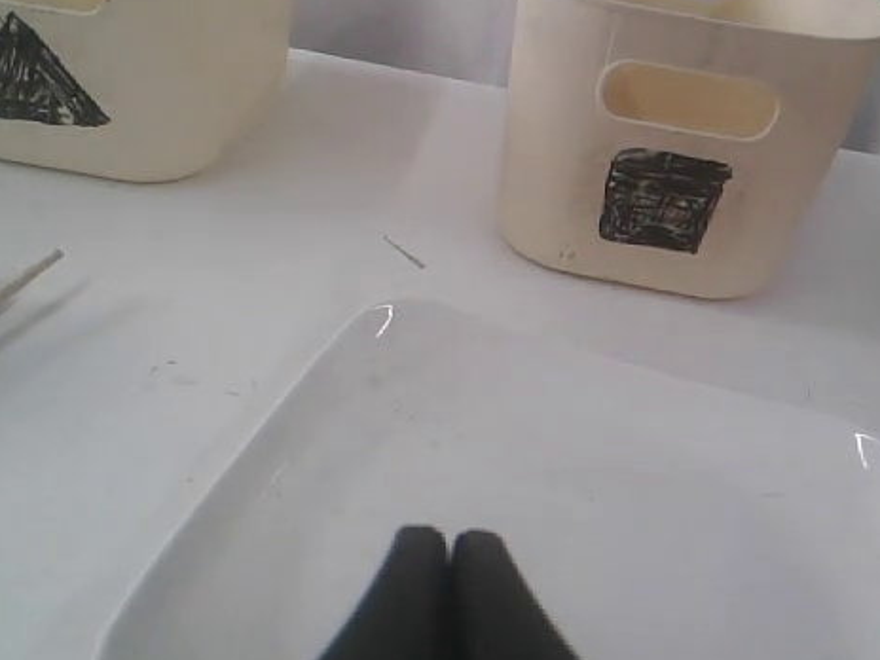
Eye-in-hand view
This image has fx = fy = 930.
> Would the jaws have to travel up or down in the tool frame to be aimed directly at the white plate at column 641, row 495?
Down
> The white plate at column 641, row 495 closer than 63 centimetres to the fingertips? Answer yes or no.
Yes
